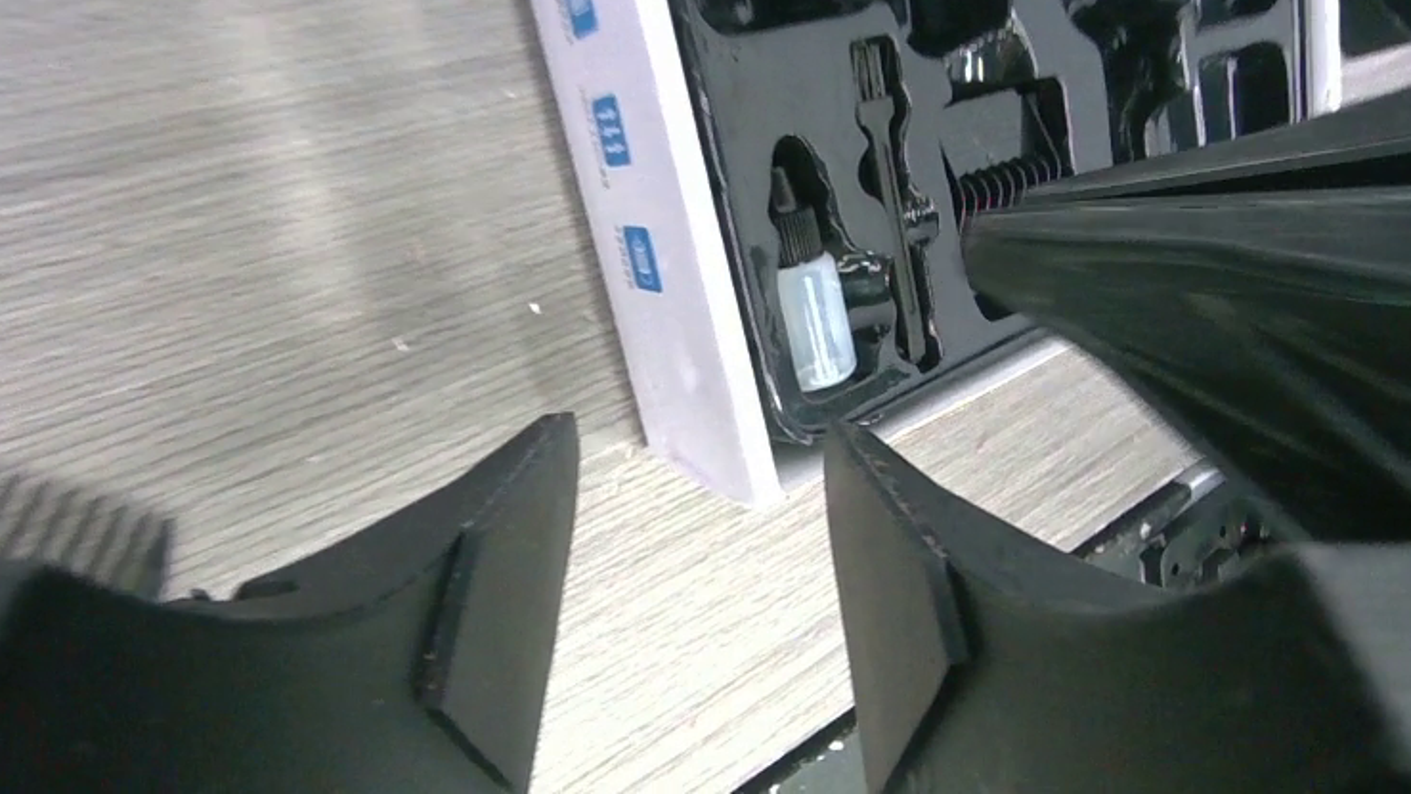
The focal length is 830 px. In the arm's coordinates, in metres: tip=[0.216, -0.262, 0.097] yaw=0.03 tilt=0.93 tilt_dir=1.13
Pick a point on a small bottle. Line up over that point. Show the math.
Small bottle: at (819, 320)
Going straight down, the gripper lands at: (539, 387)
Error right in the image ~ 0.051 m
Error up in the image ~ 0.019 m
Image right, in the arm's axes = (cos(yaw), sin(yaw)) = (cos(0.03), sin(0.03)) = (1.000, 0.030)
Image up, in the arm's axes = (-sin(yaw), cos(yaw)) = (-0.030, 1.000)
Move = error right * image right + error up * image up = 0.051 * (1.000, 0.030) + 0.019 * (-0.030, 1.000) = (0.050, 0.021) m
Goal = tip + move = (0.216, -0.262) + (0.050, 0.021) = (0.266, -0.241) m
Distance to move = sqrt(0.050**2 + 0.021**2) = 0.054 m
Lined up before moving (within 0.02 m)? 0.054 >= 0.02, so no
